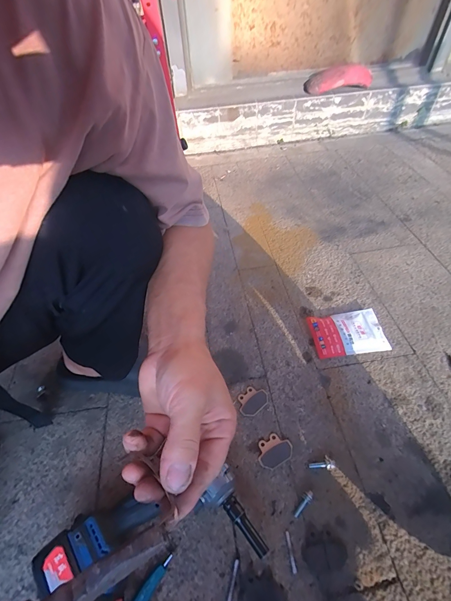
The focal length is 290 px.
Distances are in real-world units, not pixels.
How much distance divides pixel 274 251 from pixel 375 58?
0.869 m

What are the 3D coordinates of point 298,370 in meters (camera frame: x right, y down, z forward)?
(0.140, 0.134, 0.554)

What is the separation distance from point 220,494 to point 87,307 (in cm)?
30.6

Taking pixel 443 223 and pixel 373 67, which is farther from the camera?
pixel 373 67

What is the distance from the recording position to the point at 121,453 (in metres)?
0.474

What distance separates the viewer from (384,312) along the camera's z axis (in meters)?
0.627

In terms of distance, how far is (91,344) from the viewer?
1.593 feet

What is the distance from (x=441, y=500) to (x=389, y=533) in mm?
94

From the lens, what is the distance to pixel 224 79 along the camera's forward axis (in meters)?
1.008

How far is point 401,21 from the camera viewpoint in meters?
0.967

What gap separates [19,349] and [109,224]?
0.840ft

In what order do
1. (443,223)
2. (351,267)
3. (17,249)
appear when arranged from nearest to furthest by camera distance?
(17,249) → (351,267) → (443,223)

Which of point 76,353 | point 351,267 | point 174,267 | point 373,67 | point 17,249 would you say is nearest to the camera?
point 17,249

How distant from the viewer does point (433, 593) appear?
0.356 metres

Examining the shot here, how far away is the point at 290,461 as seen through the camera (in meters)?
0.456

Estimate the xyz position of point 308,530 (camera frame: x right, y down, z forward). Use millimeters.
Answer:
(115, 319, 400)

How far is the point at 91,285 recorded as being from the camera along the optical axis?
27.4 cm

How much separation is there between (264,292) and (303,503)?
1.333 ft

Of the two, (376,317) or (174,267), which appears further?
(376,317)

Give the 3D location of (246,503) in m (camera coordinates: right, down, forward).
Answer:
(0.032, 0.298, 0.425)

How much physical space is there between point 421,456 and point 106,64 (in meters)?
0.611

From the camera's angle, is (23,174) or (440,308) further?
(440,308)

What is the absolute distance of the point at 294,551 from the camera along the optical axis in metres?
0.386
